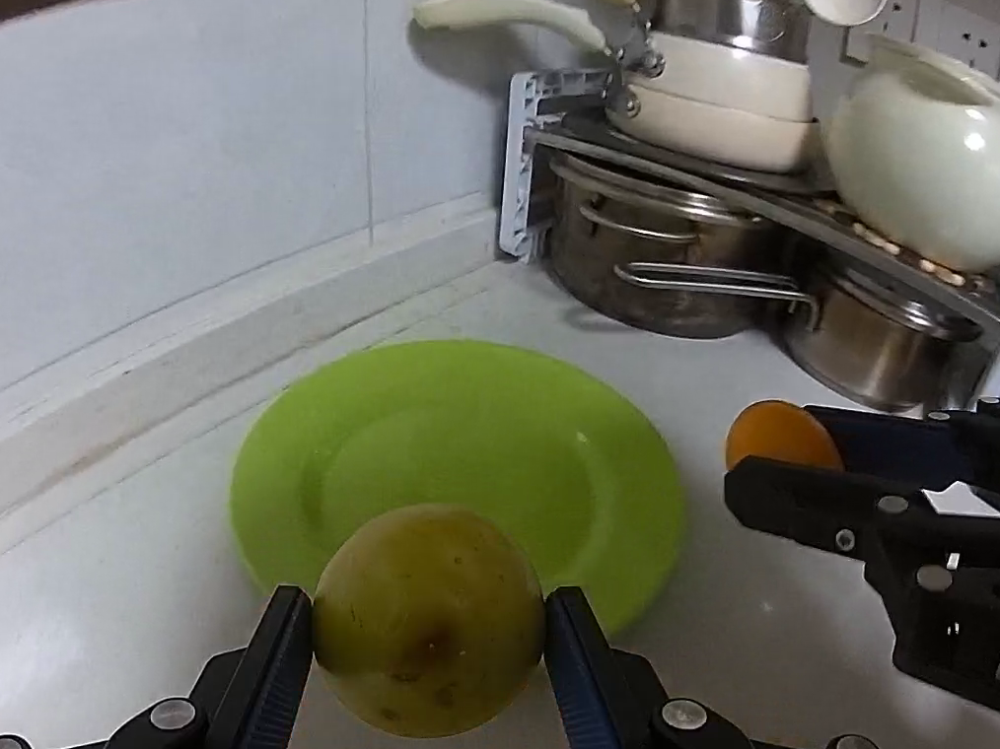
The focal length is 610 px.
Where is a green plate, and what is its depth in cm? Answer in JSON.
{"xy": [502, 432], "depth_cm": 33.2}
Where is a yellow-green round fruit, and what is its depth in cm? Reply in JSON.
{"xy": [431, 601], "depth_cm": 9.8}
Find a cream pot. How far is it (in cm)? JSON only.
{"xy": [913, 156], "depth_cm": 23.2}
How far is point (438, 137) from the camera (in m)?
0.407
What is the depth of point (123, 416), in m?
0.316
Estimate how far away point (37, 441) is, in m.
0.280
